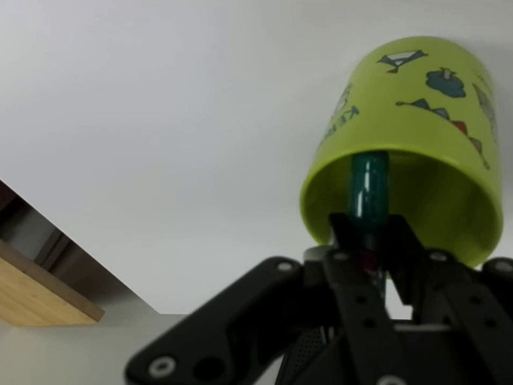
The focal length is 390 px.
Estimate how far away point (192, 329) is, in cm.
9.3
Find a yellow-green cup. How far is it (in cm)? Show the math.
Pixel: (413, 111)
Endpoints: (325, 132), (498, 158)
Apparent size = √((498 - 325)² + (158 - 132)²) = 175 px
Actual size ≈ 7.5 cm
Depth = focal length × actual size / apparent size = 390 × 7.5 / 175 = 16.7 cm
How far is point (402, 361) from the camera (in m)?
0.075
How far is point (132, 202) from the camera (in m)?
0.411
